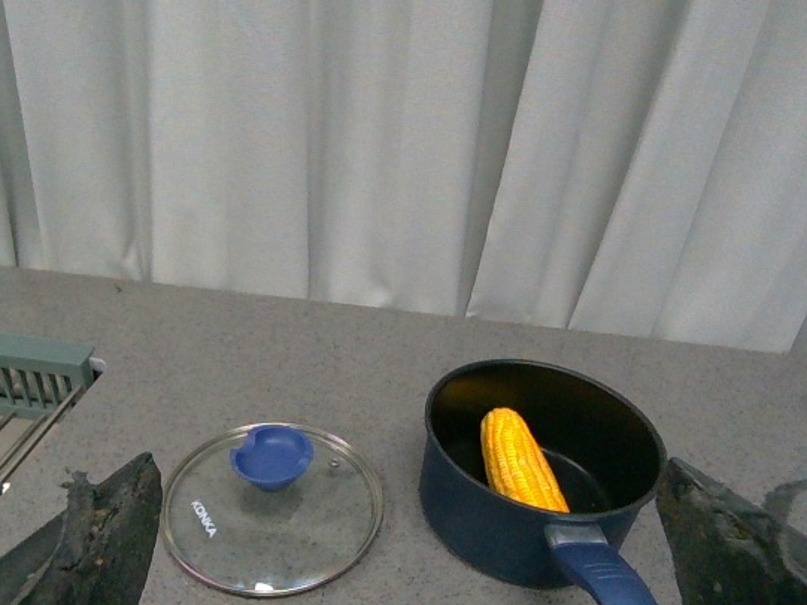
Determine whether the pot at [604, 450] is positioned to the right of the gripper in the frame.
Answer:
Yep
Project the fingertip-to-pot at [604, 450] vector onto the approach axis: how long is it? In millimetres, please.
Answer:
About 299 millimeters
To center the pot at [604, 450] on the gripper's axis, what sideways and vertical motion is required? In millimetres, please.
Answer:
194 millimeters right, 229 millimeters down
